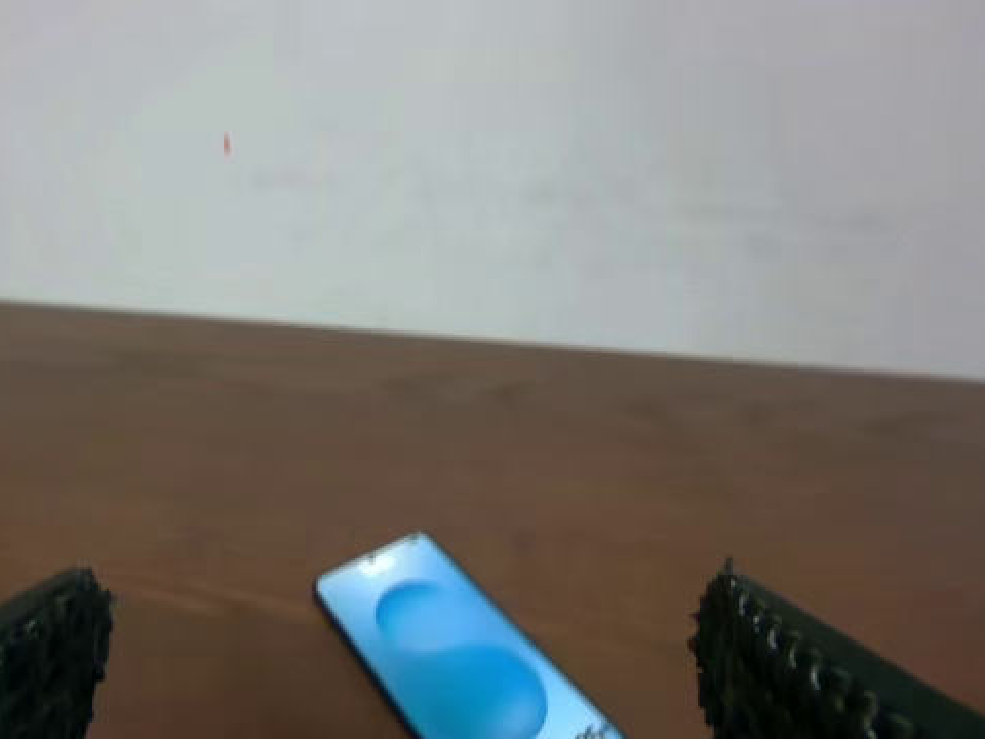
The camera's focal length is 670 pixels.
Operator: Shift the hand to face the phone: how much over and up or down?
a) left by 1 inch, up by 7 inches
b) right by 1 inch, up by 7 inches
c) left by 1 inch, down by 7 inches
d) right by 1 inch, down by 7 inches
Robot: d)
Operator: Distance of the phone from the lens?
a) 46 inches
b) 6 inches
c) 12 inches
d) 23 inches
Robot: c)
